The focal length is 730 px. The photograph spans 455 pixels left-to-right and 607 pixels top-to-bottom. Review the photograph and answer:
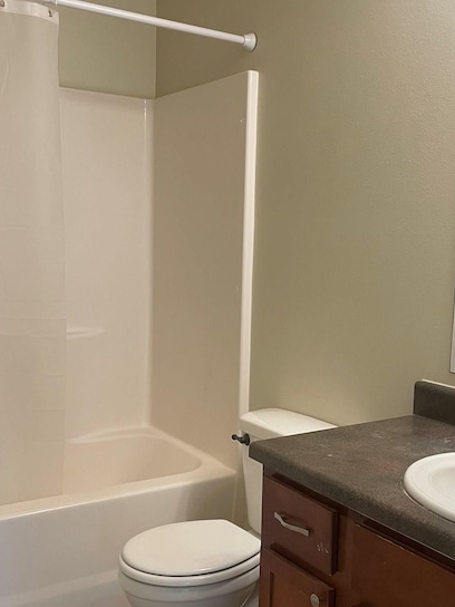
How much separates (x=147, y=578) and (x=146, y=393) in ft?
4.91

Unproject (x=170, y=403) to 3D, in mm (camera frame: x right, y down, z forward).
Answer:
(-251, 438, 3206)

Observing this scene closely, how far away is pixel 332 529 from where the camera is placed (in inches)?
56.0

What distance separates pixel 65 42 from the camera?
305cm

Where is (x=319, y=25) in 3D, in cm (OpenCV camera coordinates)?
(28, -85, 230)

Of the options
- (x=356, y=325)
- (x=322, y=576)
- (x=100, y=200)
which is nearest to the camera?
(x=322, y=576)

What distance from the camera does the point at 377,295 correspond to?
2084 millimetres

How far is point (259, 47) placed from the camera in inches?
102

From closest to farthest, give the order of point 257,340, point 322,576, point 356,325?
point 322,576
point 356,325
point 257,340

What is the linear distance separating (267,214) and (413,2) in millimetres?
841

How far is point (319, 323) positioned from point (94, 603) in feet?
3.99

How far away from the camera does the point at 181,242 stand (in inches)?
121

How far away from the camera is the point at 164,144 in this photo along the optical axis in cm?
319

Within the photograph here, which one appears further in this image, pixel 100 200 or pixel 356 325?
pixel 100 200

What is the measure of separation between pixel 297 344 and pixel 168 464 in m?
0.98

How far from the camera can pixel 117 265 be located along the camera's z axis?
325 cm

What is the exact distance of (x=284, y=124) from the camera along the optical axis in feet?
8.06

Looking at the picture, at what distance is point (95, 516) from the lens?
2.43 metres

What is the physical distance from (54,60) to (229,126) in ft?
2.08

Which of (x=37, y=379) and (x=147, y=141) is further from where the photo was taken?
(x=147, y=141)

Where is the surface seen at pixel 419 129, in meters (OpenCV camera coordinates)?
(0.50, -0.45, 1.94)

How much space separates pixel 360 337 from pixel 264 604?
2.74 feet

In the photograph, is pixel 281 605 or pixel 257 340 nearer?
pixel 281 605
